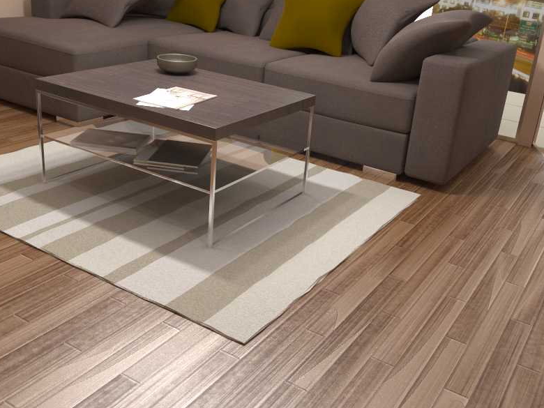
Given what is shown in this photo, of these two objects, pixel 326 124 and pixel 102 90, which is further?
pixel 326 124

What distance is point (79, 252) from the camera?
2.62 metres

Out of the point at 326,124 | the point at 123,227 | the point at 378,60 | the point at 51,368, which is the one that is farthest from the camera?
the point at 326,124

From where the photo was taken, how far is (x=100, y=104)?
284 cm

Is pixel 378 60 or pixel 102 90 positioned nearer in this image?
pixel 102 90

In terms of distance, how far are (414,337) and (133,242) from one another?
1.26 meters

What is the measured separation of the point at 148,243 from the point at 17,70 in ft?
7.35

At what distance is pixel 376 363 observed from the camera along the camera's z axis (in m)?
2.10

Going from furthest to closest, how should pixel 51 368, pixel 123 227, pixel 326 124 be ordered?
1. pixel 326 124
2. pixel 123 227
3. pixel 51 368

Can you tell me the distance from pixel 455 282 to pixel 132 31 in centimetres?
305

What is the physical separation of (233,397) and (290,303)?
1.85 feet

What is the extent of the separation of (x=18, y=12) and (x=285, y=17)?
2.35 m

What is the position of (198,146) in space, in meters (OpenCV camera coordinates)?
(-0.37, -0.29, 3.12)

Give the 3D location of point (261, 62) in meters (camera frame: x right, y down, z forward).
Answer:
(-0.07, -0.91, 3.97)

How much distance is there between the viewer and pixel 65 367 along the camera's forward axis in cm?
197

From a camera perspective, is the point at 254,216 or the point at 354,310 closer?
the point at 354,310

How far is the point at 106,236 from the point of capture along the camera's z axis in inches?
109

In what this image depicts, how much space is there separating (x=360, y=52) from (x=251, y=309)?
2.41 m

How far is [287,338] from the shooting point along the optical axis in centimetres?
219

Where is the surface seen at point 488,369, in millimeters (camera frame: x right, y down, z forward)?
(739, 566, 2115)

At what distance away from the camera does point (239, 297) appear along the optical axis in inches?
94.3

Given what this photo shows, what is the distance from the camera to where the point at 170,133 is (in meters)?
3.34

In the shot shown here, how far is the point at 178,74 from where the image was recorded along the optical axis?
3.36 meters
